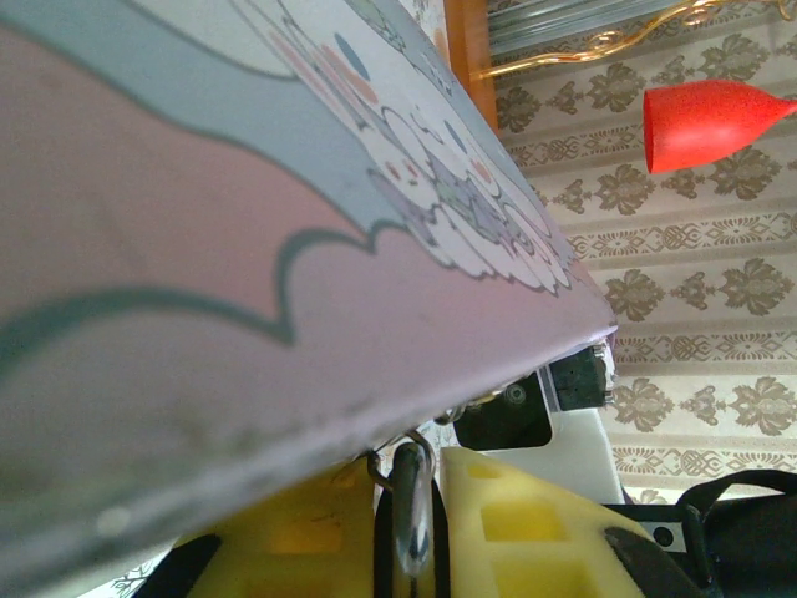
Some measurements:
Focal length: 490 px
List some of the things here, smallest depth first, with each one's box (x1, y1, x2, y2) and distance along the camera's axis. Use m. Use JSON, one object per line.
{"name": "red goblet", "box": [644, 80, 797, 173], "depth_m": 0.439}
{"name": "patterned curtain", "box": [497, 2, 797, 502], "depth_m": 0.596}

